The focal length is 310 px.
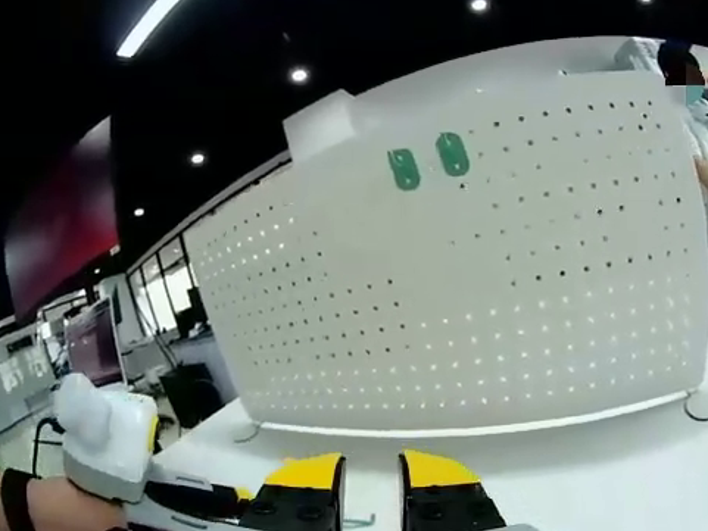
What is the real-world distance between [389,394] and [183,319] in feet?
9.599

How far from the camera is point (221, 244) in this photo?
454 mm

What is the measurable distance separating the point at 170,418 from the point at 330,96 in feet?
11.859

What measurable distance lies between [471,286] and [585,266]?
0.121 metres

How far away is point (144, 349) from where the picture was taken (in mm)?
4355

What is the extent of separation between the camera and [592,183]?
0.741 feet

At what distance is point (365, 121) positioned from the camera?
2.844m

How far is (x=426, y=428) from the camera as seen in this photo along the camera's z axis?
13.73 inches

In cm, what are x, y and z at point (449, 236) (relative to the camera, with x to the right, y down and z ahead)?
(9.5, -3.1, 30.1)

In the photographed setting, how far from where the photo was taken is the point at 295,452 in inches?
15.42

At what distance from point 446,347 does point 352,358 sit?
0.400 feet

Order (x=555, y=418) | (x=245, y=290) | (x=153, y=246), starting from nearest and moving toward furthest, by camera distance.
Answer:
(x=555, y=418), (x=245, y=290), (x=153, y=246)

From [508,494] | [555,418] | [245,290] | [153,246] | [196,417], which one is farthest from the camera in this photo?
[153,246]

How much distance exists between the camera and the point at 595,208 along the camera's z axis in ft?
0.749

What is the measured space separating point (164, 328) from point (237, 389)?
598.5cm

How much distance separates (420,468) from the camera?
0.084m

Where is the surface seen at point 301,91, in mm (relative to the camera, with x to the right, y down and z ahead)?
(-585, -1901, 2974)

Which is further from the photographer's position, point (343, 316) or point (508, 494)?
point (343, 316)

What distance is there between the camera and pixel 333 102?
2.704 meters

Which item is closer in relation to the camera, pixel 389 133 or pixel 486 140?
pixel 486 140

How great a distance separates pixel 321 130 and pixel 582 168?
9.443ft

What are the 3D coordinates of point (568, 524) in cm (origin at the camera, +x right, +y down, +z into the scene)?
(17.3, 20.1, 13.7)
